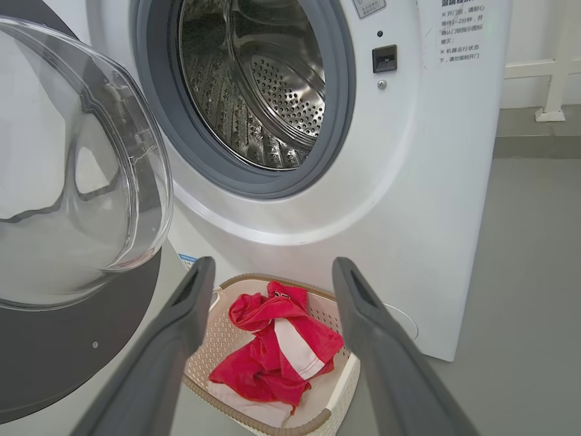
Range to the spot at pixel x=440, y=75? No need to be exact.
26 cm
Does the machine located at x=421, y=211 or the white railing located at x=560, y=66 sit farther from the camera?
the white railing
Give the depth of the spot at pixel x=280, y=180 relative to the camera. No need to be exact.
44 cm
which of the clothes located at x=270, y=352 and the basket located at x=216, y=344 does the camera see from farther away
the basket
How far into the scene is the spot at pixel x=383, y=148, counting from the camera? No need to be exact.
34 cm
